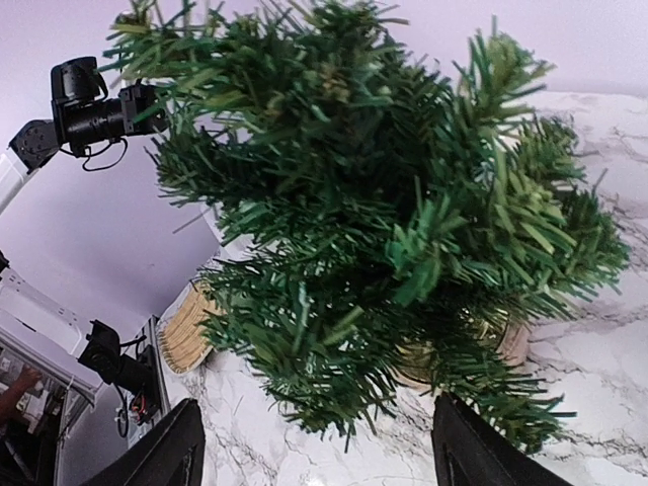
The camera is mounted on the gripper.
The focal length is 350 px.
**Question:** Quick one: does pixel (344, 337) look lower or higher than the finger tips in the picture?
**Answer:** Higher

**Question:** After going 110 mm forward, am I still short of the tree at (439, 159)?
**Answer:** No

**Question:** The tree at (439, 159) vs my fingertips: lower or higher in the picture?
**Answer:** Higher

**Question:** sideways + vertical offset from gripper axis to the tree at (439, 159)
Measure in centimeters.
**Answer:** Right 4.7 cm; up 6.0 cm

